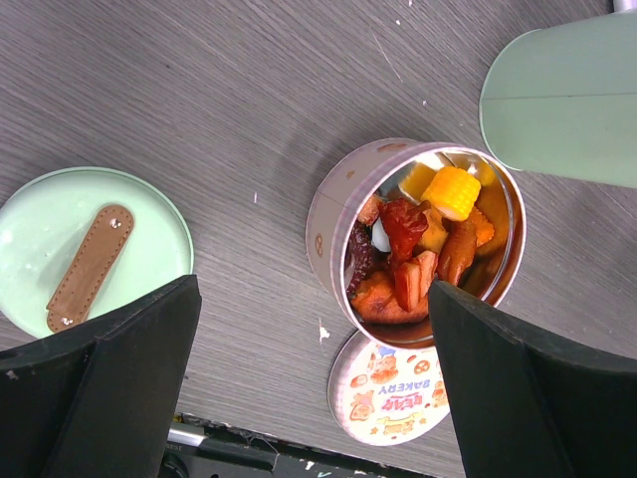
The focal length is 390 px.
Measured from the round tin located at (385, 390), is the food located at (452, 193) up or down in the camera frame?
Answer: up
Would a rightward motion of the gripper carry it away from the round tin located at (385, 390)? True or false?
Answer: false
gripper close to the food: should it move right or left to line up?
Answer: right
